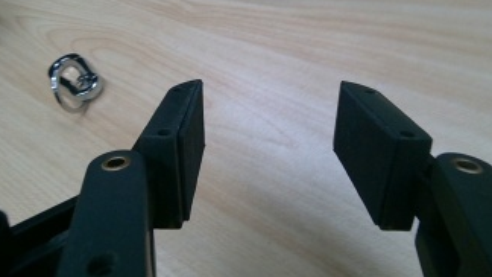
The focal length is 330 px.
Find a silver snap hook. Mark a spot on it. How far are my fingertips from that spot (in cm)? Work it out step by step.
Where the fingertips would meet: pixel (270, 115), depth: about 11.2 cm
Silver snap hook: pixel (78, 92), depth: about 19.0 cm
Ahead = object depth - fingertip depth = 19.0 - 11.2 = 7.8 cm
Right of the fingertips: about -10.5 cm
Down from the fingertips: about -0.9 cm
Straight-line distance = sqrt(ahead^2 + right^2 + down^2) = sqrt(7.8^2 + (-10.5)^2 + (-0.9)^2) = 13.1 cm
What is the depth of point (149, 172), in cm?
7.3
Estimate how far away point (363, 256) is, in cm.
12.2
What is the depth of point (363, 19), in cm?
19.3
